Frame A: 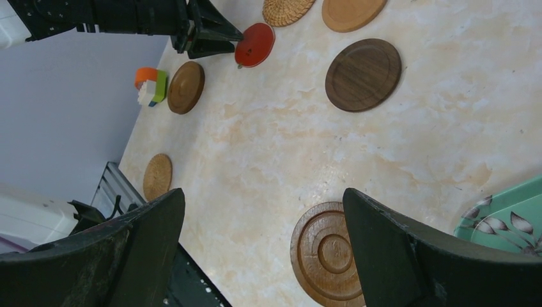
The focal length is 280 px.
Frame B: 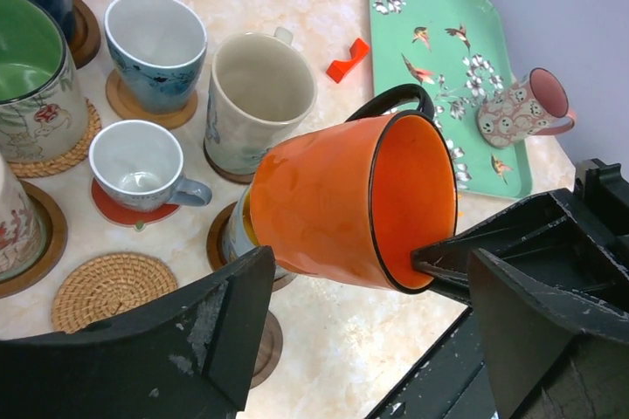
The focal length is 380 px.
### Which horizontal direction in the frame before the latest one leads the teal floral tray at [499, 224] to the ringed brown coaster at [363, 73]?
left

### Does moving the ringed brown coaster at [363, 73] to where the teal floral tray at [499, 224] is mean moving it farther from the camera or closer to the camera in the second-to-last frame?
closer

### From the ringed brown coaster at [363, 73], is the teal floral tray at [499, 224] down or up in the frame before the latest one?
down

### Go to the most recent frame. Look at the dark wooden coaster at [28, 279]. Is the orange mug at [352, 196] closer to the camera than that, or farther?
closer

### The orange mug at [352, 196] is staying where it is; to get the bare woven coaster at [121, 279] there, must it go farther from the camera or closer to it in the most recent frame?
closer

